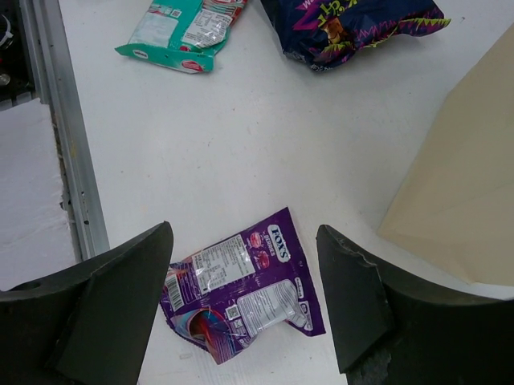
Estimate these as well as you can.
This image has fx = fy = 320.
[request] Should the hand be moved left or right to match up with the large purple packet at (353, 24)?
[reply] right
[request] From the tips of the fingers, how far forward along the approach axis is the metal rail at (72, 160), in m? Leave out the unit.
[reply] 0.227
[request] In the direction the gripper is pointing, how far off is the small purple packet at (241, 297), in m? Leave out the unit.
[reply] 0.040
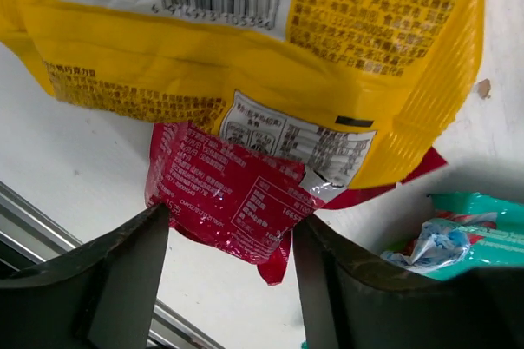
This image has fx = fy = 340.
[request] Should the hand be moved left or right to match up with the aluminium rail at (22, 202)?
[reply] left
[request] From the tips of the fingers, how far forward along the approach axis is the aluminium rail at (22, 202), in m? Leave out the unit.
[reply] 0.024
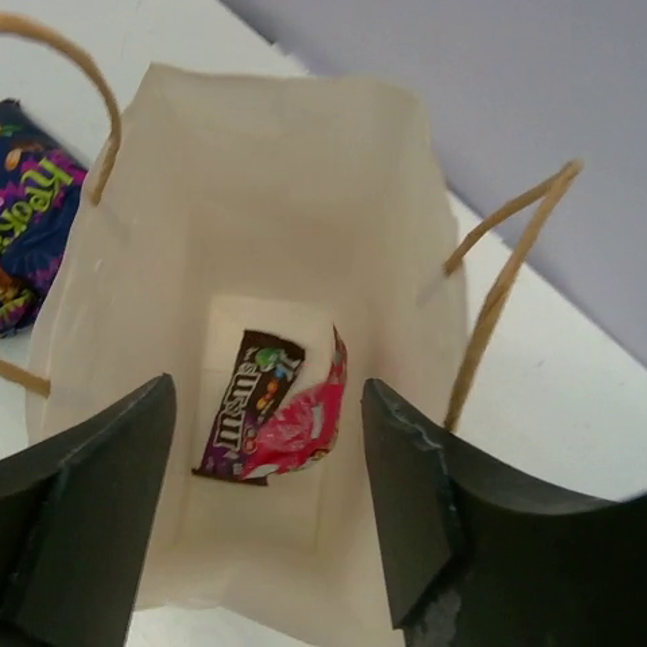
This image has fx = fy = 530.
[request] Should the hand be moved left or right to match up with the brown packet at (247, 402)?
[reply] left
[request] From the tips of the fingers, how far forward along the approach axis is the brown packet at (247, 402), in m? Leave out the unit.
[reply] 0.141
